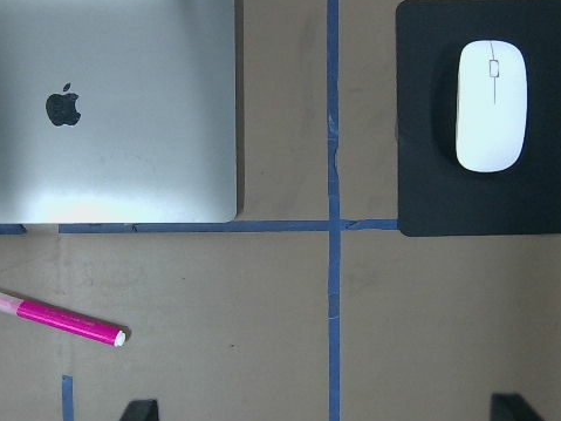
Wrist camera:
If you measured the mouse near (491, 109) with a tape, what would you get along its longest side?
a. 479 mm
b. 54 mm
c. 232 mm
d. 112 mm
d
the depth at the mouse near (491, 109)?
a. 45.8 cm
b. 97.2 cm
a
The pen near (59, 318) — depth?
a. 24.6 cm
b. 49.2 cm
b
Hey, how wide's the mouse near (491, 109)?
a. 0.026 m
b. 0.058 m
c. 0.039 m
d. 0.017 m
b
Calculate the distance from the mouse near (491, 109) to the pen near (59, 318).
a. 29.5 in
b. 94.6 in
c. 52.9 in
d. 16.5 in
d
